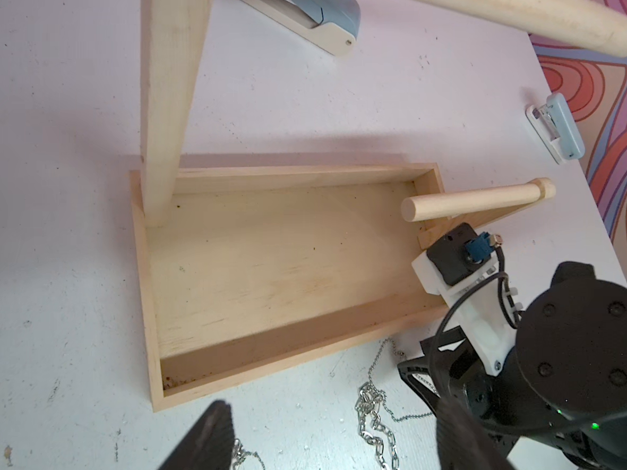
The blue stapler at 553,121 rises 49 mm from the table.
